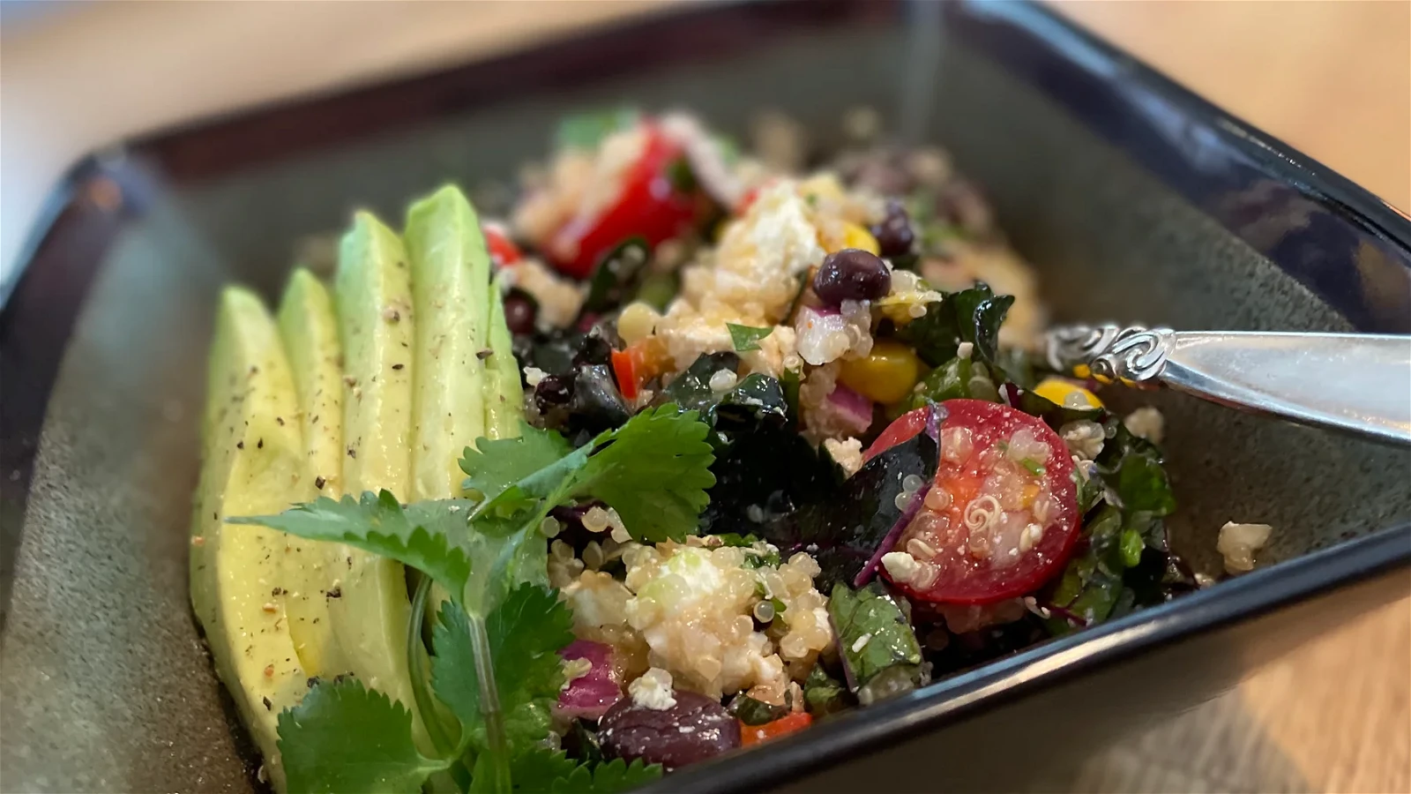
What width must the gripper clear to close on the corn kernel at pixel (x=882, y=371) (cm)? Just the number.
0.8

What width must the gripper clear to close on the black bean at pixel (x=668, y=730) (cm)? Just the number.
0.8

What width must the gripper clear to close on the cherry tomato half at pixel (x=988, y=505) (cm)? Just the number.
2.5

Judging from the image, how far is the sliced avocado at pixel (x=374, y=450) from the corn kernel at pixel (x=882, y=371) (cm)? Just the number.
6.4

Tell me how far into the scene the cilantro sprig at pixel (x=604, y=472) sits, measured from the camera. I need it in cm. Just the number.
14.9

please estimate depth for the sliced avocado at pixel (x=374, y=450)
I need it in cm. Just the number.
16.3

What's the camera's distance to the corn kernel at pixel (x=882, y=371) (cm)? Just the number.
17.1

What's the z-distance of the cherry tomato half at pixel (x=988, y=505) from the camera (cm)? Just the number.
15.3

